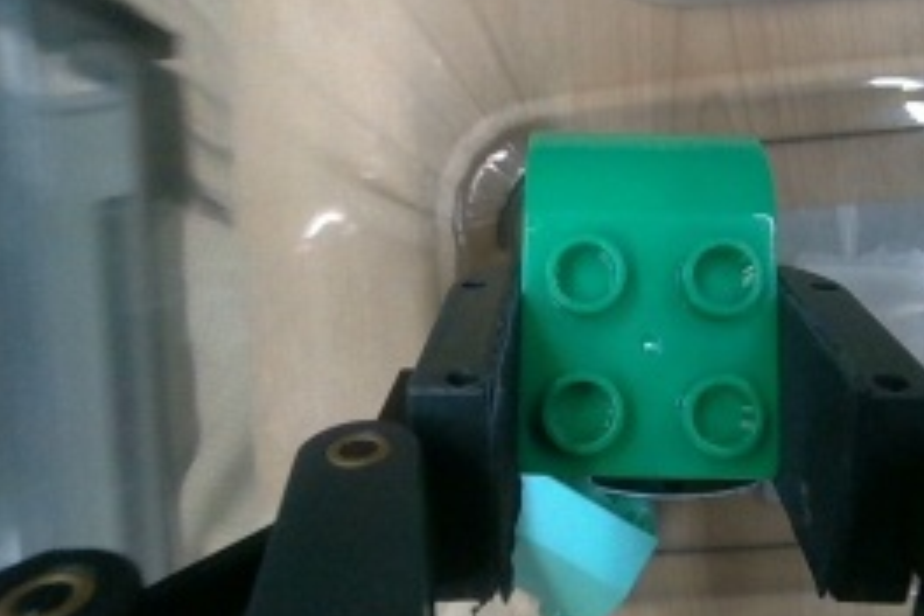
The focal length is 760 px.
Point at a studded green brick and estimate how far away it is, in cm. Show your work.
Pixel: (645, 250)
Opposite edges: (649, 138), (649, 477)
Apparent span = 477 - 138 = 339 px
Physical span ~ 4.9 cm
Depth = focal length * physical span / apparent span = 760 * 4.9 / 339 = 11.0 cm
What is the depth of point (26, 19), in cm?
7.0
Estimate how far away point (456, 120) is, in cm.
19.4
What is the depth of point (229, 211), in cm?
19.7
